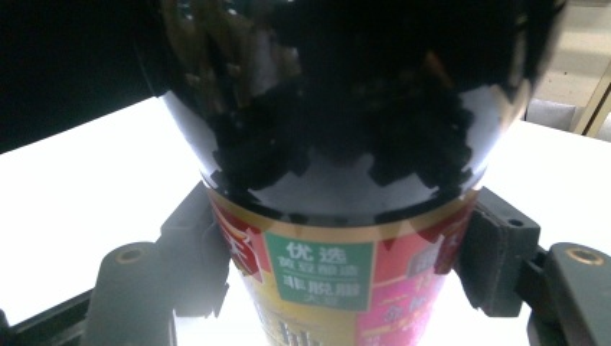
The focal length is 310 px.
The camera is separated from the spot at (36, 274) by 210 mm.
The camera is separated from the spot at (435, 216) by 43 mm.
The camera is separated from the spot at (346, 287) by 51 mm.
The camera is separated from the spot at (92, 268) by 210 mm.
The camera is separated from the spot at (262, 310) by 64 mm.
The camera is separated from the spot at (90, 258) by 217 mm.
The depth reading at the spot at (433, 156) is 36 mm.
